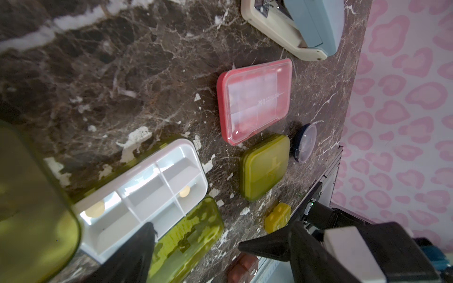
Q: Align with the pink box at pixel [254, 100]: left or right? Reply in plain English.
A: In this image, the pink box at pixel [254, 100] sits on the gripper's right.
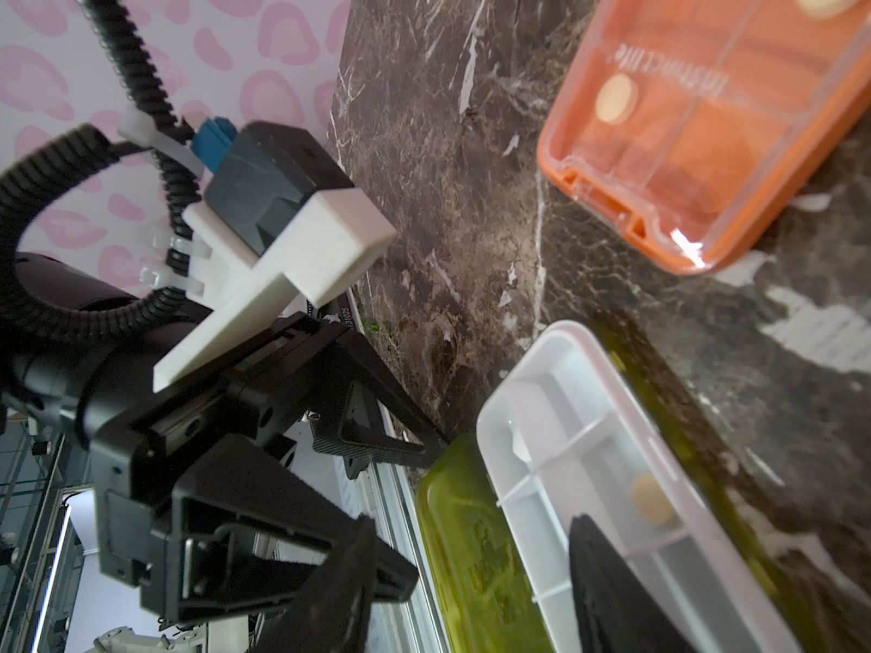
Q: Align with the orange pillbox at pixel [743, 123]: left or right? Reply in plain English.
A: In this image, the orange pillbox at pixel [743, 123] sits on the gripper's right.
